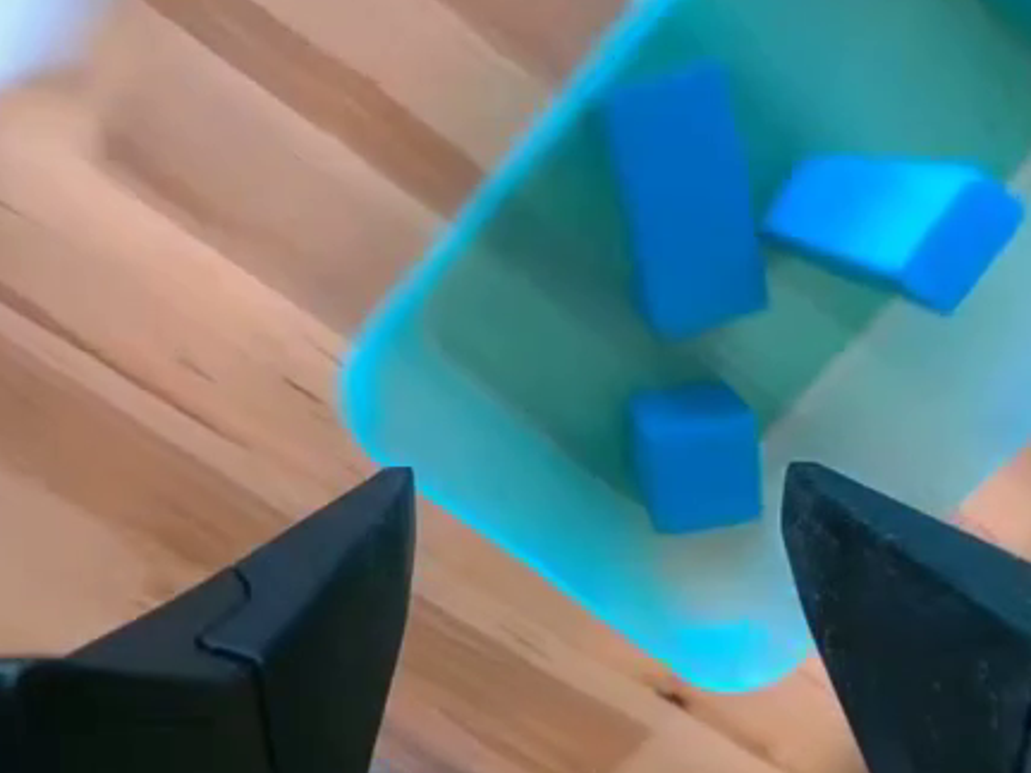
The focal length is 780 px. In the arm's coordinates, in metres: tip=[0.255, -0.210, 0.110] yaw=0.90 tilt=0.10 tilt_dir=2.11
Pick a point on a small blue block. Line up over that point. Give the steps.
Small blue block: at (692, 420)
Spot straight below the gripper: (553, 318)
Offset right in the image: about 0.036 m
Offset up in the image: about -0.023 m
Image right, in the arm's axes = (cos(yaw), sin(yaw)) = (cos(0.90), sin(0.90)) = (0.622, 0.783)
Image up, in the arm's axes = (-sin(yaw), cos(yaw)) = (-0.783, 0.622)
Move = offset right * image right + offset up * image up = 0.036 * (0.622, 0.783) + (-0.023) * (-0.783, 0.622) = (0.040, 0.014) m
Goal = tip + move = (0.255, -0.210) + (0.040, 0.014) = (0.295, -0.196) m
Distance to move = sqrt(0.040^2 + 0.014^2) = 0.042 m
Lined up already (within 0.02 m)? 0.042 >= 0.02, so no
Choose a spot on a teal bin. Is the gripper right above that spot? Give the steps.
Teal bin: at (883, 58)
Spot straight below the gripper: (553, 318)
Offset right in the image: about 0.091 m
Offset up in the image: about 0.072 m
Image right, in the arm's axes = (cos(yaw), sin(yaw)) = (cos(0.90), sin(0.90)) = (0.622, 0.783)
Image up, in the arm's axes = (-sin(yaw), cos(yaw)) = (-0.783, 0.622)
Move = offset right * image right + offset up * image up = 0.091 * (0.622, 0.783) + 0.072 * (-0.783, 0.622) = (0.000, 0.116) m
Goal = tip + move = (0.255, -0.210) + (0.000, 0.116) = (0.255, -0.094) m
Distance to move = sqrt(0.000^2 + 0.116^2) = 0.116 m
Lined up (within 0.02 m)? 0.116 >= 0.02, so no
